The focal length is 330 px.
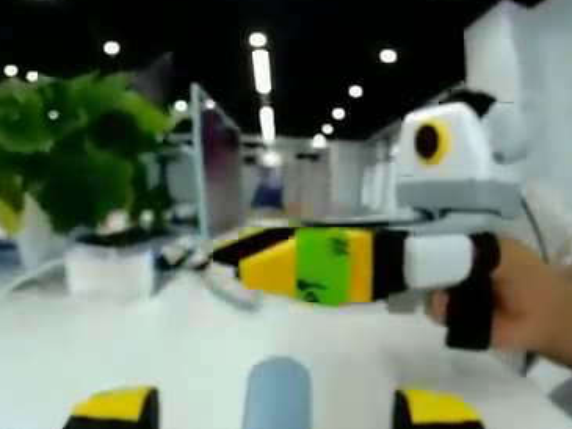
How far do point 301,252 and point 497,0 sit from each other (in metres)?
3.047

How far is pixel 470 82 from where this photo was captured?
2.569 metres

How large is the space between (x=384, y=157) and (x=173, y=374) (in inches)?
236.60

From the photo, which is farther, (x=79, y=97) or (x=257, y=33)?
(x=257, y=33)

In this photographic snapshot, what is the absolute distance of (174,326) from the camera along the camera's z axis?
0.257 metres

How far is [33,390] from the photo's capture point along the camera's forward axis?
0.128 meters

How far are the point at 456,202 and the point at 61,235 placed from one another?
1.351 ft

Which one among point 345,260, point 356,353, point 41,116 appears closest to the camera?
point 345,260

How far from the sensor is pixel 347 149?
6208 mm

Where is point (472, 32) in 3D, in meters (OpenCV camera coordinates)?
(1.678, -1.701, 2.381)

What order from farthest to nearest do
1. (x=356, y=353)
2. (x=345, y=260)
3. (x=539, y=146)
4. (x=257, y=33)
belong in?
(x=257, y=33) → (x=539, y=146) → (x=356, y=353) → (x=345, y=260)

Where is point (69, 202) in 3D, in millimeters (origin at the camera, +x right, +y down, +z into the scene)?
(-224, -16, 296)

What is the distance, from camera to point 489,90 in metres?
2.295

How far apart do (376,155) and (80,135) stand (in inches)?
239.18

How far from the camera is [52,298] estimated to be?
0.905 feet

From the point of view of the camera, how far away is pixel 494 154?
0.542 feet

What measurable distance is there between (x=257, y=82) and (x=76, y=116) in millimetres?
4890

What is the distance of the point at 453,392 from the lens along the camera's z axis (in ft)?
0.554

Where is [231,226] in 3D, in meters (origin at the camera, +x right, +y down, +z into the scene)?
(-0.100, 0.021, 0.605)

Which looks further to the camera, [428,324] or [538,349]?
[428,324]

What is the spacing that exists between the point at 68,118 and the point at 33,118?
0.067m

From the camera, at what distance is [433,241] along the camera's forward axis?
5.11 inches

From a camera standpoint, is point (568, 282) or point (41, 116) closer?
point (568, 282)
